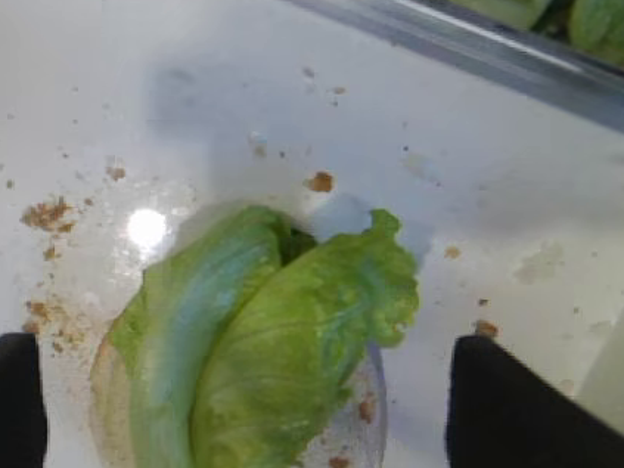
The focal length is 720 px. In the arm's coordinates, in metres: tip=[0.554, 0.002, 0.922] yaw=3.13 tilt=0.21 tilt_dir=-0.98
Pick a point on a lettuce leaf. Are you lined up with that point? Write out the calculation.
Lettuce leaf: at (270, 387)
Spot straight below the gripper: (276, 263)
Offset right in the image ≈ 0.000 m
Offset up in the image ≈ -0.031 m
Image right, in the arm's axes = (cos(yaw), sin(yaw)) = (cos(3.13), sin(3.13)) = (-1.000, 0.012)
Image up, in the arm's axes = (-sin(yaw), cos(yaw)) = (-0.012, -1.000)
Move = offset right × image right + offset up × image up = 0.000 × (-1.000, 0.012) + (-0.031) × (-0.012, -1.000) = (0.000, 0.031) m
Target = tip + move = (0.554, 0.002) + (0.000, 0.031) = (0.554, 0.033) m
Distance to move = √(0.000² + 0.031²) = 0.031 m
Lined up (within 0.02 m)? 0.031 ≥ 0.02, so no
